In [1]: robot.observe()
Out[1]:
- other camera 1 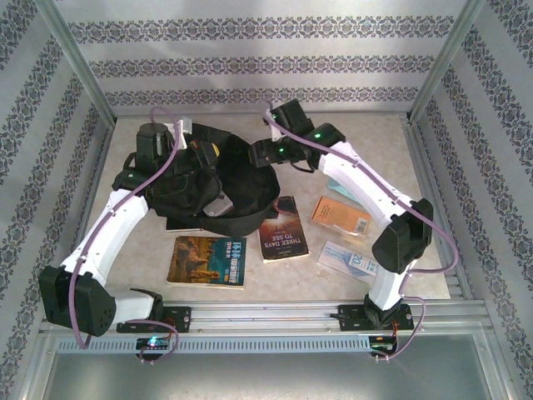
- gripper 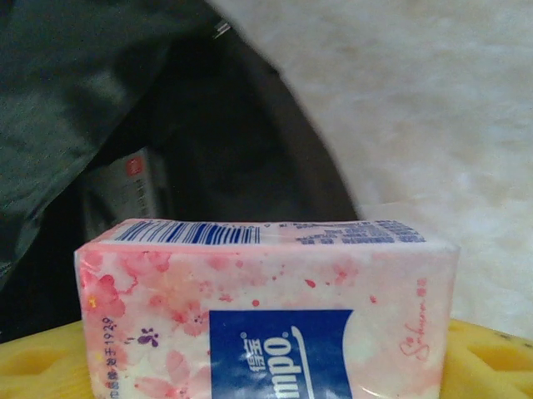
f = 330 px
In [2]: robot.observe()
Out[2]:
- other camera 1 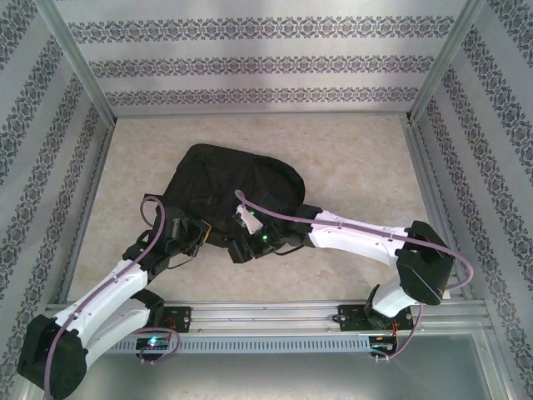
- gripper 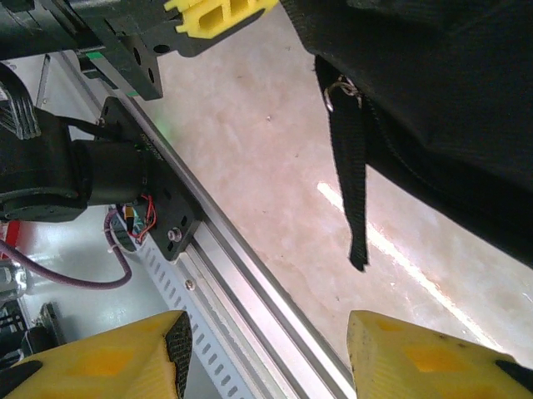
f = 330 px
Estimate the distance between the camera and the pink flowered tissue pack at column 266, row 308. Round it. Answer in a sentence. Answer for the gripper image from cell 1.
The pink flowered tissue pack at column 266, row 308 appears at a camera distance of 6 centimetres.
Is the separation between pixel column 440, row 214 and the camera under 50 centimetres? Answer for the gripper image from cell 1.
yes
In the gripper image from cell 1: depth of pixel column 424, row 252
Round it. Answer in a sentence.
The z-distance from the camera to pixel column 424, row 252 is 6 centimetres.
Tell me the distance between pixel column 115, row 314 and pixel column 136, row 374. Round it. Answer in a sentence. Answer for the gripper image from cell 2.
The direct distance between pixel column 115, row 314 and pixel column 136, row 374 works out to 41 centimetres.
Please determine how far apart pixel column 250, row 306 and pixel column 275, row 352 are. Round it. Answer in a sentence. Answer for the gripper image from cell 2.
Measured in 3D, the distance from pixel column 250, row 306 to pixel column 275, row 352 is 4 centimetres.
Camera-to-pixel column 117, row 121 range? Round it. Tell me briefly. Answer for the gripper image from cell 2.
Pixel column 117, row 121 sits 36 centimetres from the camera.
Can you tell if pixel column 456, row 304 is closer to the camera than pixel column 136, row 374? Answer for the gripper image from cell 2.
no
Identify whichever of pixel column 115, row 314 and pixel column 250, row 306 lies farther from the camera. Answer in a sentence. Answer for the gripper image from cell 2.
When pixel column 115, row 314 and pixel column 250, row 306 are compared by camera distance, the farther is pixel column 115, row 314.
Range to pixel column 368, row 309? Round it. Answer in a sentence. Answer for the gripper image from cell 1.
In camera coordinates, pixel column 368, row 309 has a depth of 6 centimetres.
